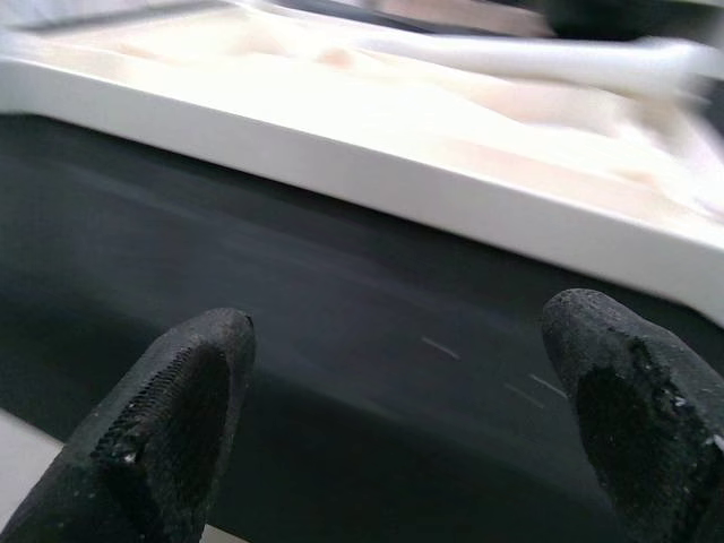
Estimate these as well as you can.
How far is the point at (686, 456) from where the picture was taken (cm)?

It's 6.0 centimeters away.

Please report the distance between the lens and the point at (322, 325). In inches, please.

Somewhere near 7.8 inches.

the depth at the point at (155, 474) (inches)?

The camera is 2.4 inches from the point at (155, 474).

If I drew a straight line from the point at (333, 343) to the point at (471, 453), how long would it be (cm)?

About 6.8 centimeters.

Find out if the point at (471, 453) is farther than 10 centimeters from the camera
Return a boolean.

True

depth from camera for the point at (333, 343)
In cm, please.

Depth: 19.2 centimeters.

